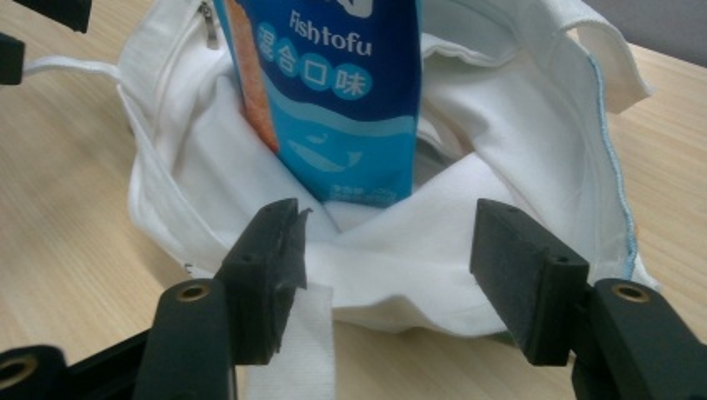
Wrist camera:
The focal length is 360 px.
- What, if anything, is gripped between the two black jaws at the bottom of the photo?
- Nothing is gripped
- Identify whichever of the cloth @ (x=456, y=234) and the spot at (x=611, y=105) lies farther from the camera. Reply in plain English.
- The spot at (x=611, y=105) is the more distant one.
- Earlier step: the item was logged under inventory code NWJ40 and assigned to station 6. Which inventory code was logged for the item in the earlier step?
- The inventory code logged for the item was NWJ40.
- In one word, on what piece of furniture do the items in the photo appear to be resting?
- Table
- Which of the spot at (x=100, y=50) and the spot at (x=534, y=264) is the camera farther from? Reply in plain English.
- The spot at (x=100, y=50) lies farther out.
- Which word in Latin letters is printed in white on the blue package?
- Fishtofu
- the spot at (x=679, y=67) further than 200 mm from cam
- Yes.
